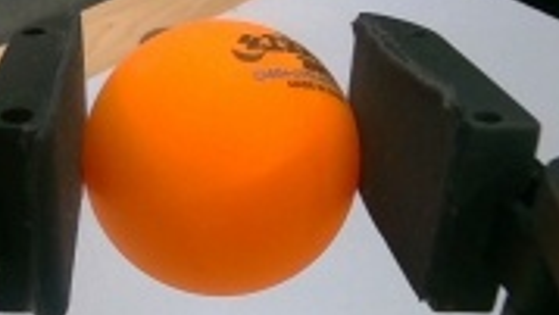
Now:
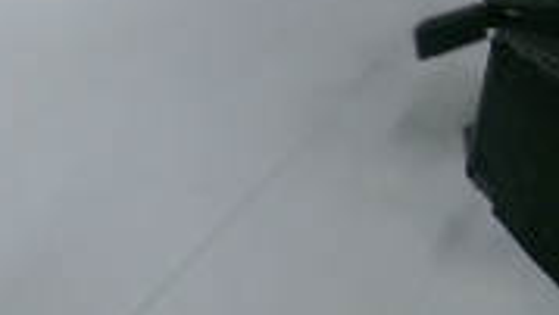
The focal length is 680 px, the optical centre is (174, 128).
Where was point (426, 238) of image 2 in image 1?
out of view
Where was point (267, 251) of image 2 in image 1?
out of view
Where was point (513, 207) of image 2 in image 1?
on the gripper
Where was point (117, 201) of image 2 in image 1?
out of view
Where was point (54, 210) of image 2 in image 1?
out of view
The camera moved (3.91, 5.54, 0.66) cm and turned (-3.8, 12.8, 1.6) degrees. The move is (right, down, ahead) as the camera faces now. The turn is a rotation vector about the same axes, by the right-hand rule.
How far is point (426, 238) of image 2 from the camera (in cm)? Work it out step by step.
In image 1: out of view, so can't triangulate
Estimated depth ~ 34.5 cm
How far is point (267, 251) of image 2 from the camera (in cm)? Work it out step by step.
In image 1: out of view, so can't triangulate
Estimated depth ~ 32.3 cm
